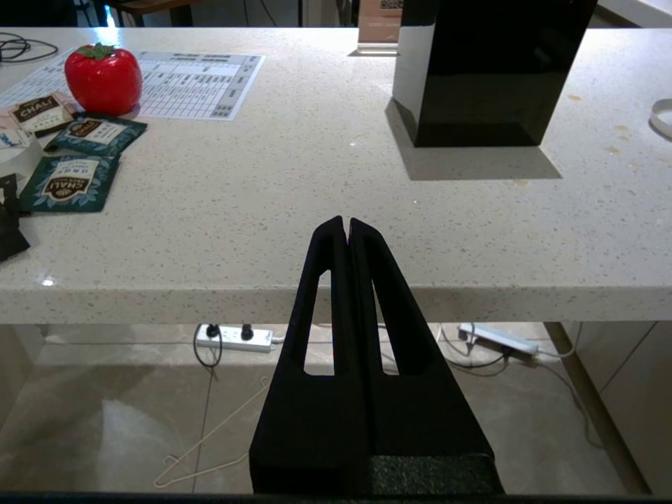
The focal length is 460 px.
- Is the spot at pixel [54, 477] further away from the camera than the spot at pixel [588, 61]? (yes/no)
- yes
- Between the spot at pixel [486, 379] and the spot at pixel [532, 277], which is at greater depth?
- Between the spot at pixel [486, 379] and the spot at pixel [532, 277], the greater distance from the camera belongs to the spot at pixel [486, 379].
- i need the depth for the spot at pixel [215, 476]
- From the viewpoint of this photo, the spot at pixel [215, 476] is 108.6cm away.
